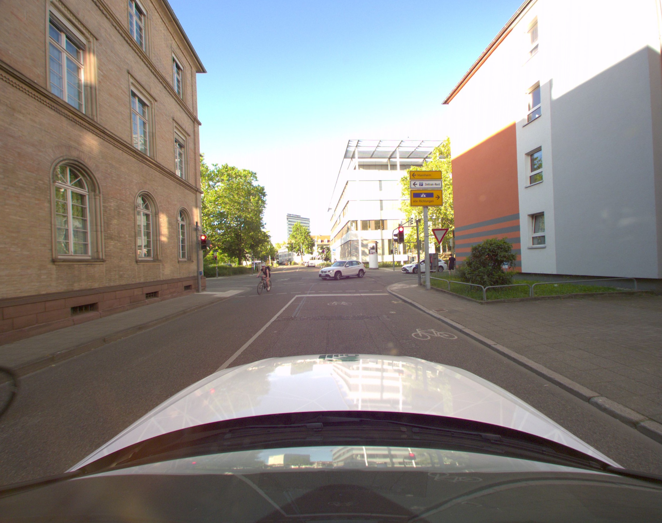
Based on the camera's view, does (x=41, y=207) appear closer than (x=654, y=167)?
Yes

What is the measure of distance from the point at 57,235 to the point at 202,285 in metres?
8.45

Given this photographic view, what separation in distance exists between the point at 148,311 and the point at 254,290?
6.55m

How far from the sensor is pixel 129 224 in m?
9.13

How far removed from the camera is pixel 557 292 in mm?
7724

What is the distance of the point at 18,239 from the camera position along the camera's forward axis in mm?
5613

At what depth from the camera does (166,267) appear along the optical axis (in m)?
11.3

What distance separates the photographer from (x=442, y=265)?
2492 centimetres

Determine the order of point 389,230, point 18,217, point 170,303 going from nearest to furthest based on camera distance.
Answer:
point 18,217 → point 170,303 → point 389,230

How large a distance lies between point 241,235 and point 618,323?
46063 mm

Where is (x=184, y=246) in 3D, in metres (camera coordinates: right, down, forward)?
(-8.35, -0.73, 13.70)

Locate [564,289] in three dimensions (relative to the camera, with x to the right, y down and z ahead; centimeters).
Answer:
(732, 93, 791)

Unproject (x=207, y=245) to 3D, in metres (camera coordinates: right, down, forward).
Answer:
(-7.29, -0.83, 14.10)

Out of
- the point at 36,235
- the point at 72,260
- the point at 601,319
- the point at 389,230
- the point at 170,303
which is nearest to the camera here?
the point at 601,319

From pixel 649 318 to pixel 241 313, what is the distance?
990cm

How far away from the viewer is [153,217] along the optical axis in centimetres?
1073

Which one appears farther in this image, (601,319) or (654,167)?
(654,167)

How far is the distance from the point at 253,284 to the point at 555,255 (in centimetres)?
1768

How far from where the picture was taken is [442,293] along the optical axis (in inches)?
393

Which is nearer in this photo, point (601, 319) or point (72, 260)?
point (601, 319)

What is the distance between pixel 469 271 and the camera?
930cm

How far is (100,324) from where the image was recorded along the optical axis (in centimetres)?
674

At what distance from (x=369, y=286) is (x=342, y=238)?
142 feet
